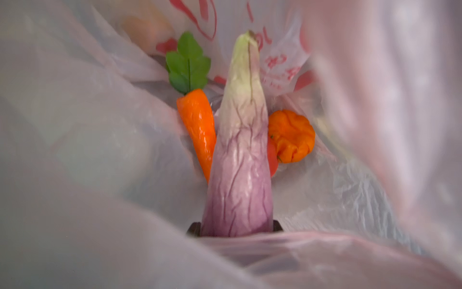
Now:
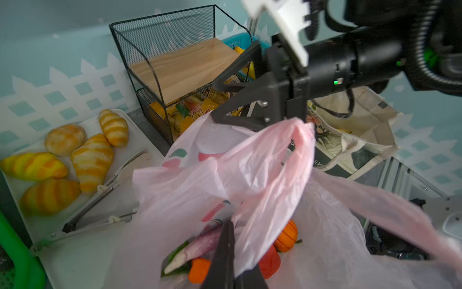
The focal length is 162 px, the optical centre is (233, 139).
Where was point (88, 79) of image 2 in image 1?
out of view
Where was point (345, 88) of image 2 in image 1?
moved
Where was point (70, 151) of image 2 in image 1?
out of view
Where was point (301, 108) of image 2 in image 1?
moved
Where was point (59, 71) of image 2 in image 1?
out of view
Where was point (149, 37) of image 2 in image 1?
out of view
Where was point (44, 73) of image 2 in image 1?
out of view
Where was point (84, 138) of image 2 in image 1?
out of view
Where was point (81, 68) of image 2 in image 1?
out of view
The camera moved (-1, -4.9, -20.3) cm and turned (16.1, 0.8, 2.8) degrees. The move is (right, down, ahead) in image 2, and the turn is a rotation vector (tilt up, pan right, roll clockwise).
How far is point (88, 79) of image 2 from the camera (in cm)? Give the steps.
Same point in image 1: out of view, so can't triangulate
Depth by eye ≈ 42.3 cm
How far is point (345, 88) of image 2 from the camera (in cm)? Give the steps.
Same point in image 1: it moved, so can't triangulate
Depth by eye ≈ 17.4 cm
